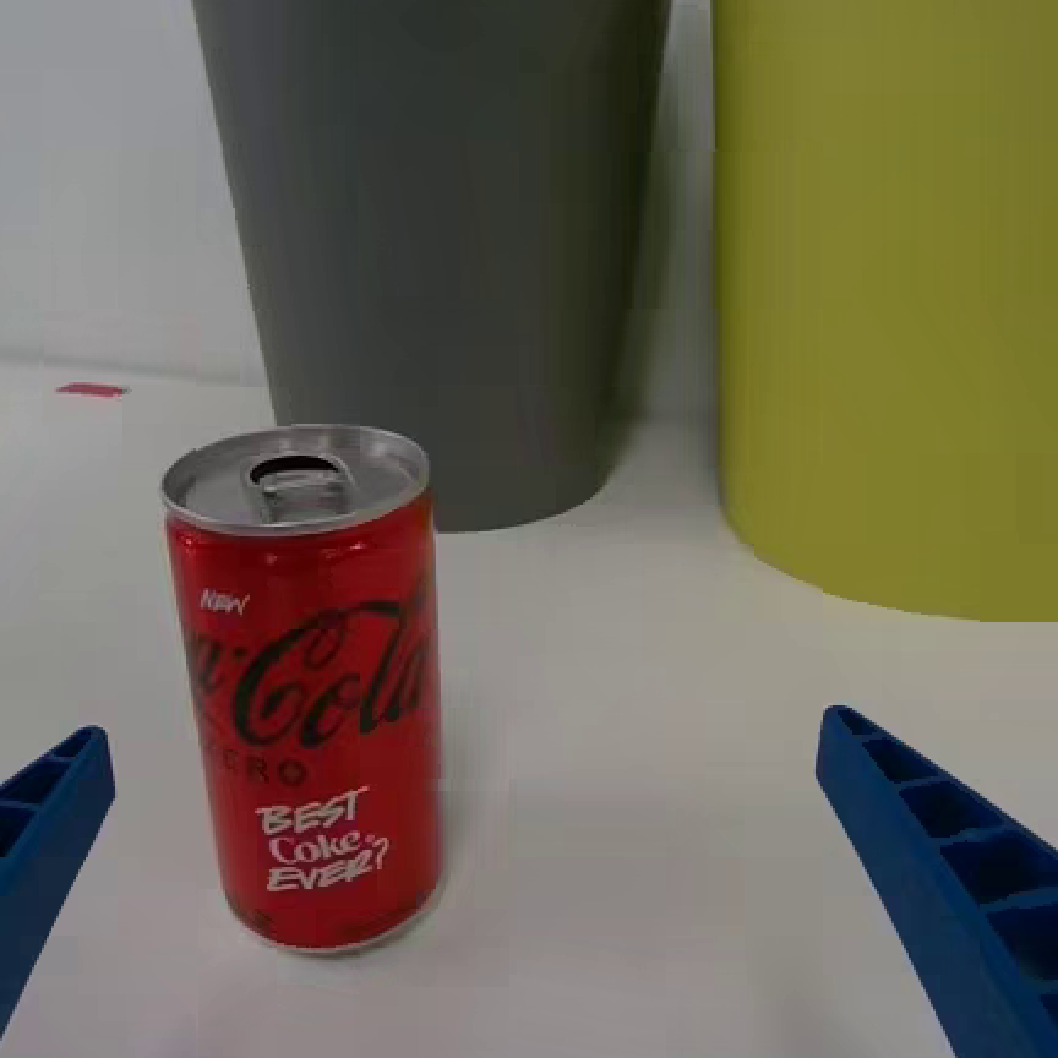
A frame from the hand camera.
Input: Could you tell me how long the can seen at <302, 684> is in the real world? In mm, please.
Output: About 109mm.
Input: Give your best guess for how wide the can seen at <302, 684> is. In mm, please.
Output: About 48mm.
